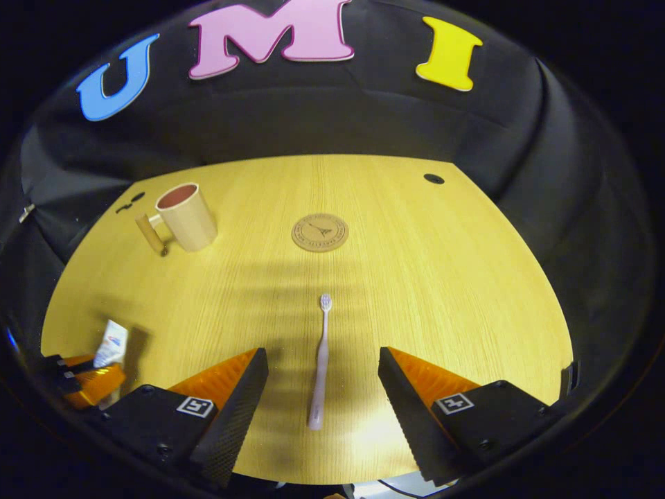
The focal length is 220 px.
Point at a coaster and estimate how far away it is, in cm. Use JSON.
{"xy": [320, 232], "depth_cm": 36.3}
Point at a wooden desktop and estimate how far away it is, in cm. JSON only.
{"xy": [436, 277], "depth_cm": 28.8}
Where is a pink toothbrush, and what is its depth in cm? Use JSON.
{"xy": [321, 360], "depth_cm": 21.7}
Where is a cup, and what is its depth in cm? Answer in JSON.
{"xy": [187, 216], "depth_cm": 29.3}
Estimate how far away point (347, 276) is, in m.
0.302
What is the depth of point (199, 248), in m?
0.345
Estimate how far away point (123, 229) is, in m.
0.406
